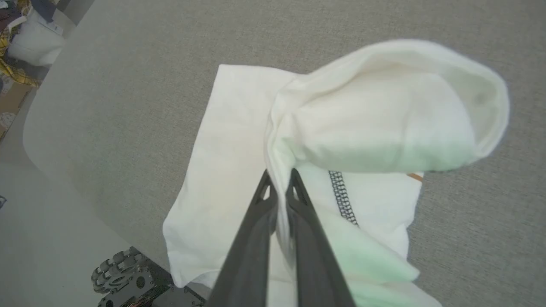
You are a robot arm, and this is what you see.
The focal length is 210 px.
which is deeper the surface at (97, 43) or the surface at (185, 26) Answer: the surface at (97, 43)
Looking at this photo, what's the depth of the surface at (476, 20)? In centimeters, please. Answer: approximately 19.2 centimetres
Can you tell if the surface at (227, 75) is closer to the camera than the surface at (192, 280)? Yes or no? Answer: no
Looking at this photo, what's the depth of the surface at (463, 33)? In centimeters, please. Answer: approximately 19.1 centimetres
